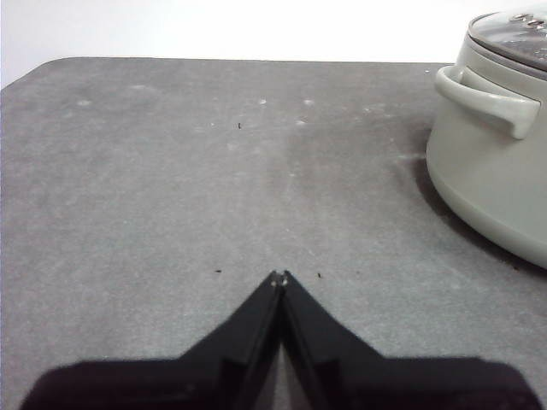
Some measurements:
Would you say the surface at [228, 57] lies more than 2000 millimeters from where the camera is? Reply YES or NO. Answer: NO.
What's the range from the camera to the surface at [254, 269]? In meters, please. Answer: About 0.280 meters from the camera.
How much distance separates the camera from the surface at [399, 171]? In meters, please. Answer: Close to 0.396 meters.
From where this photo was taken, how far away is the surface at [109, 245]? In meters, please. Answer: About 0.296 meters from the camera.
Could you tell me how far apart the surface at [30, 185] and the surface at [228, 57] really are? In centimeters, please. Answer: About 44.9 centimeters, straight-line.
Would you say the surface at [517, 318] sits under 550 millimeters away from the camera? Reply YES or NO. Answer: YES.
